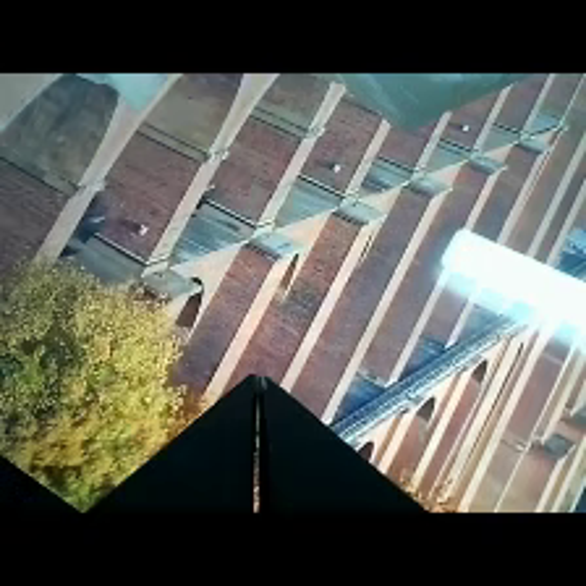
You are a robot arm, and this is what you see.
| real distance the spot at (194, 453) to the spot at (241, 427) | 0.7 inches |
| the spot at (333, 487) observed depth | 4.2 inches |
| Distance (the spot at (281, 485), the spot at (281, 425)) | 0.7 inches |
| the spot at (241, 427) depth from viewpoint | 5.2 inches |
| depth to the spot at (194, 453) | 4.6 inches |
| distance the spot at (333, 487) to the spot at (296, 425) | 1.1 inches |
